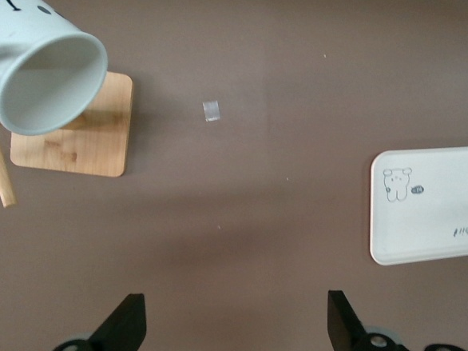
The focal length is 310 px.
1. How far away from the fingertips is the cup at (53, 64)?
Close to 23.2 centimeters.
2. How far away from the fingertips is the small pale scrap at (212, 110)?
Close to 39.6 centimeters.
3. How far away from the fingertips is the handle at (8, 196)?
Close to 22.5 centimeters.
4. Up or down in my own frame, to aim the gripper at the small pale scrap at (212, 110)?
It's up.
